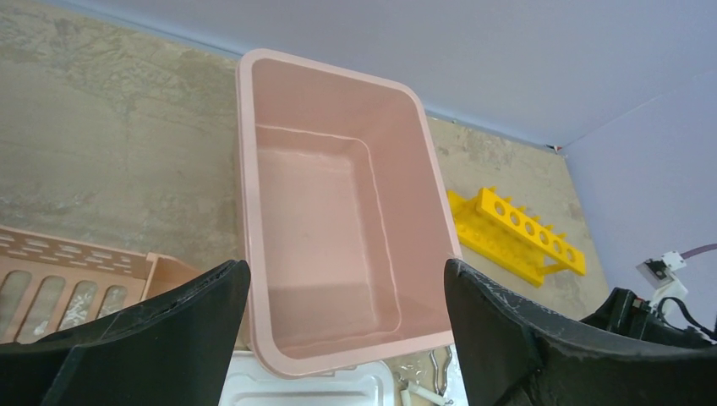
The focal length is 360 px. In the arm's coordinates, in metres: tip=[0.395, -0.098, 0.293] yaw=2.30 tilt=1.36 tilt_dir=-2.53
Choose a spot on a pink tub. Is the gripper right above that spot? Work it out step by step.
Pink tub: pixel (245, 169)
Spot straight below the gripper: (259, 321)
Error right in the picture ≈ -0.028 m
Error up in the picture ≈ 0.114 m
Picture right, in the arm's axes = (cos(yaw), sin(yaw)) = (cos(2.30), sin(2.30)) = (-0.666, 0.746)
Picture up, in the arm's axes = (-sin(yaw), cos(yaw)) = (-0.746, -0.666)
Move = error right · picture right + error up · picture up = -0.028 · (-0.666, 0.746) + 0.114 · (-0.746, -0.666) = (-0.066, -0.097) m
Goal = tip + move = (0.395, -0.098) + (-0.066, -0.097) = (0.329, -0.195) m
Distance to move = √((-0.066)² + (-0.097)²) = 0.117 m
Lined up (within 0.02 m)? 0.117 ≥ 0.02, so no
